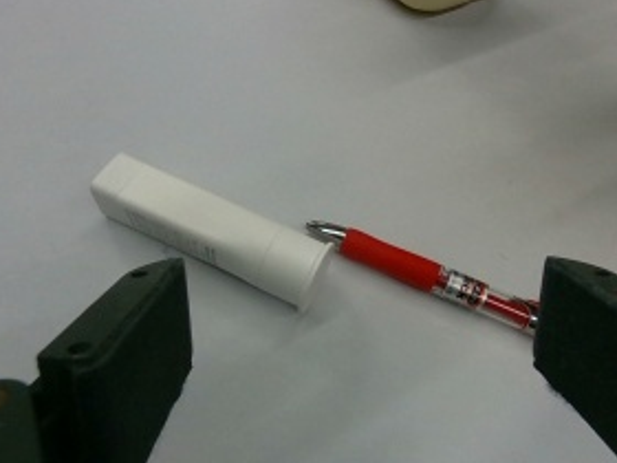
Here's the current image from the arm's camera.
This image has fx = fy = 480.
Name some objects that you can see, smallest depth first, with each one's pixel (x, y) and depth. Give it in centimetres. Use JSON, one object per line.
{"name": "beige plastic object", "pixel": [280, 261], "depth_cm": 16.3}
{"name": "red pen", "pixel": [419, 272], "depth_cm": 18.4}

